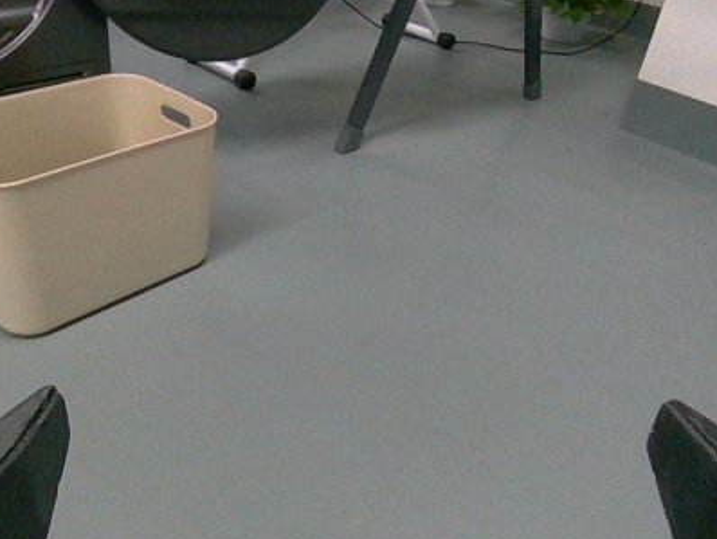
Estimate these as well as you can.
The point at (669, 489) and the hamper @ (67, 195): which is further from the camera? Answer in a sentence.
Given the point at (669, 489) and the hamper @ (67, 195), the farther one from the lens is the hamper @ (67, 195).
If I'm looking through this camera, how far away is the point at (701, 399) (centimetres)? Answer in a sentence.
Along the camera's viewing axis, the point at (701, 399) is 100.9 centimetres out.
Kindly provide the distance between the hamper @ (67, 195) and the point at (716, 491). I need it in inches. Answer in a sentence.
The straight-line distance between the hamper @ (67, 195) and the point at (716, 491) is 35.0 inches.
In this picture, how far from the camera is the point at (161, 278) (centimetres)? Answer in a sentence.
The point at (161, 278) appears at a camera distance of 106.3 centimetres.
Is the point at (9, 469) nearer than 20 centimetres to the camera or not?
yes
